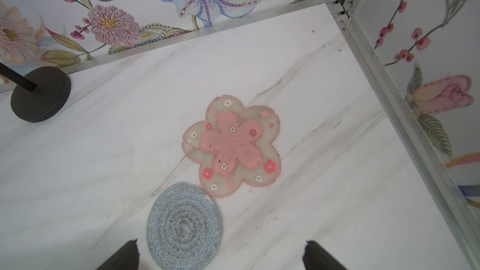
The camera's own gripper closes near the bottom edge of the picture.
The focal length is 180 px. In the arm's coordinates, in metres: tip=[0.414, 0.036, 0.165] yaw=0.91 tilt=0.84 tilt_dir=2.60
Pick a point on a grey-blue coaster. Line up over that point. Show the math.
Grey-blue coaster: pixel (184, 229)
Where the gripper would land: (233, 235)
Gap right in the image: about -0.066 m
Gap up in the image: about 0.008 m
Image right, in the arm's axes = (cos(yaw), sin(yaw)) = (cos(0.91), sin(0.91)) = (0.614, 0.790)
Image up, in the arm's axes = (-sin(yaw), cos(yaw)) = (-0.790, 0.614)
Move = gap right * image right + gap up * image up = -0.066 * (0.614, 0.790) + 0.008 * (-0.790, 0.614) = (-0.047, -0.047) m
Goal = tip + move = (0.414, 0.036) + (-0.047, -0.047) = (0.367, -0.011) m
Distance to move = sqrt((-0.047)^2 + (-0.047)^2) = 0.066 m
Lined up before moving (within 0.02 m)? 0.066 >= 0.02, so no
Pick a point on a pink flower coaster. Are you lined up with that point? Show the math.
Pink flower coaster: pixel (232, 145)
Where the gripper would land: (233, 235)
Gap right in the image: about 0.003 m
Gap up in the image: about 0.118 m
Image right, in the arm's axes = (cos(yaw), sin(yaw)) = (cos(0.91), sin(0.91)) = (0.614, 0.790)
Image up, in the arm's axes = (-sin(yaw), cos(yaw)) = (-0.790, 0.614)
Move = gap right * image right + gap up * image up = 0.003 * (0.614, 0.790) + 0.118 * (-0.790, 0.614) = (-0.091, 0.075) m
Goal = tip + move = (0.414, 0.036) + (-0.091, 0.075) = (0.323, 0.111) m
Distance to move = sqrt((-0.091)^2 + 0.075^2) = 0.118 m
Lined up (within 0.02 m)? 0.118 >= 0.02, so no
